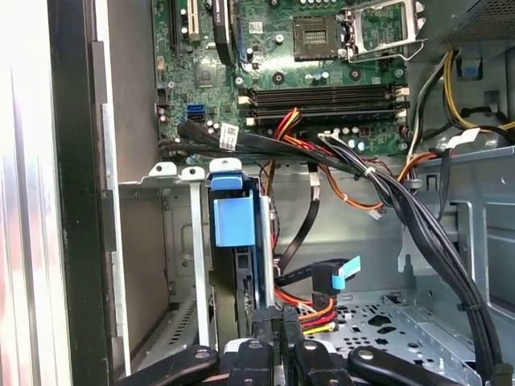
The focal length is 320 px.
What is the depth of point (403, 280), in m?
0.331
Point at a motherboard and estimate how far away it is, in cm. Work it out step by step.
Location: (240, 62)
Edges: (156, 77), (405, 77)
Span in pixels = 405 − 156 = 249 px
True span ≈ 24.5 cm
Depth = focal length × true span ÷ span in pixels = 320 × 24.5 ÷ 249 = 31.5 cm
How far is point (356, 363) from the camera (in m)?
0.101
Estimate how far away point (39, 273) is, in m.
0.333
